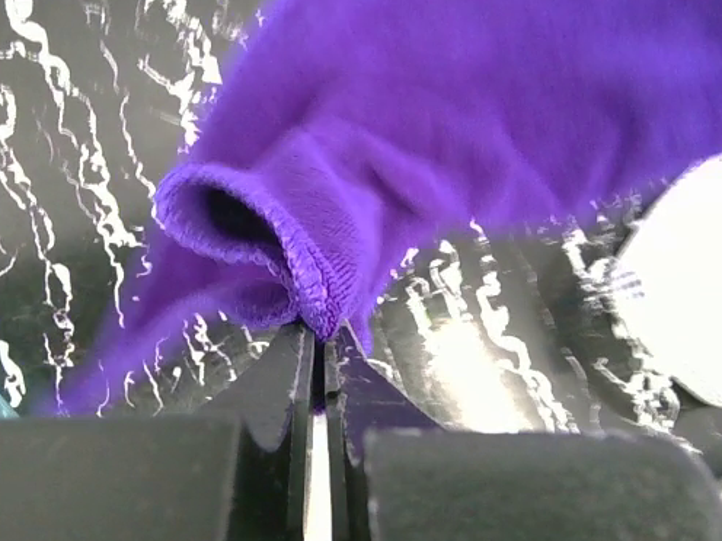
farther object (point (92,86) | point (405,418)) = point (92,86)
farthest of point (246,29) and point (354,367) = point (246,29)
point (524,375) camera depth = 0.56 m
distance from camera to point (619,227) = 0.63 m
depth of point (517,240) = 0.59 m
